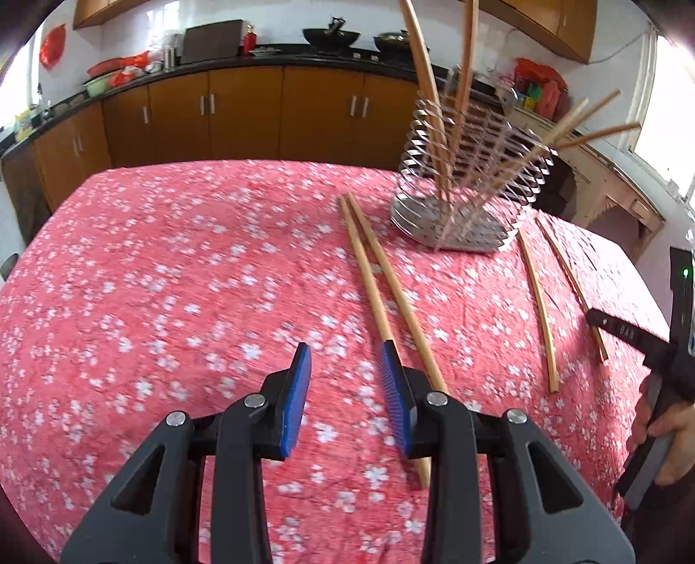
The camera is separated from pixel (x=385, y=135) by 48 inches.
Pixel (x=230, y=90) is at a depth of 37 inches.
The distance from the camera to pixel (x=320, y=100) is 41 inches.
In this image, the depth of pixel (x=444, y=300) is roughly 8 inches.
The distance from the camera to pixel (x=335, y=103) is 42 inches.
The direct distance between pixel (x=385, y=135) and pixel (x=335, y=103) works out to 12 inches.
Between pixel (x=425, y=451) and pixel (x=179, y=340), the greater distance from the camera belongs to pixel (x=179, y=340).
